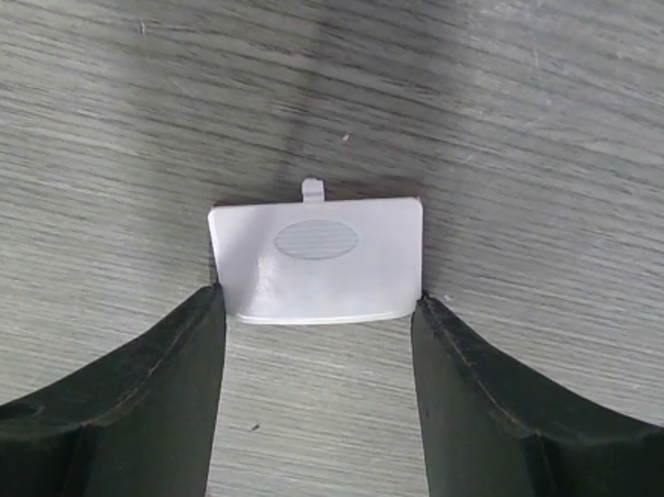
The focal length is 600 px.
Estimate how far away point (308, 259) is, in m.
0.140
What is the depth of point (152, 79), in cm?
11.9
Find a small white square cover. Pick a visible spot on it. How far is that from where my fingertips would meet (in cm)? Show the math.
Where the fingertips would meet: at (318, 306), depth ≈ 14.9 cm
Small white square cover: at (317, 261), depth ≈ 14.1 cm
Ahead = object depth - fingertip depth = 14.1 - 14.9 = -0.8 cm
Right of the fingertips ≈ 0.0 cm
Down from the fingertips ≈ -1.2 cm
Straight-line distance = √(ahead² + right² + down²) = √((-0.8)² + 0.0² + (-1.2)²) = 1.4 cm
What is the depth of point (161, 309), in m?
0.157
